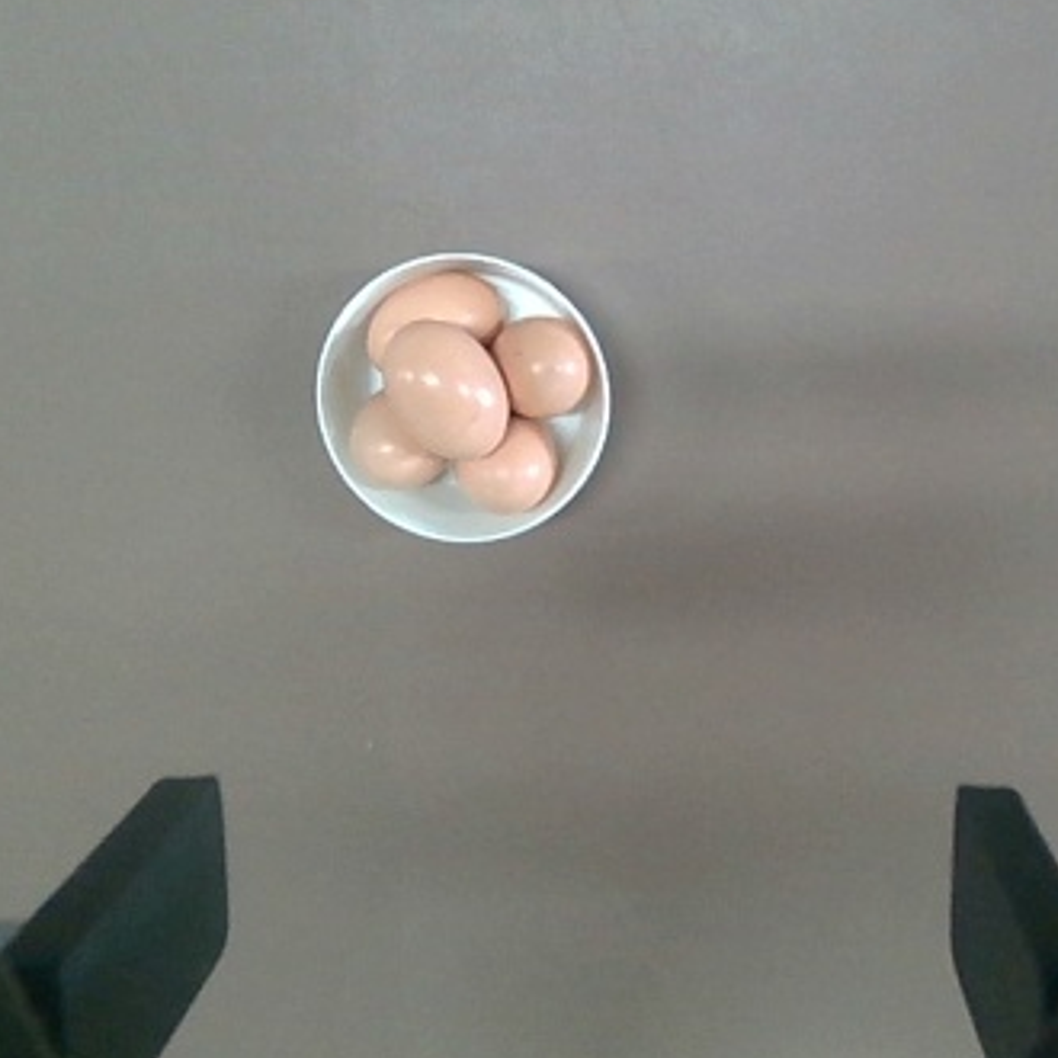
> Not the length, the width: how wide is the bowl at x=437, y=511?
around 11.9 cm
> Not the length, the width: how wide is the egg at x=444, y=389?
around 4.8 cm
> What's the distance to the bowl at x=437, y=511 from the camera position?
around 51.6 cm
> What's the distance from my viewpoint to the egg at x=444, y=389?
around 49.3 cm
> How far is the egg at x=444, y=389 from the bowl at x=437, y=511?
around 5.7 cm
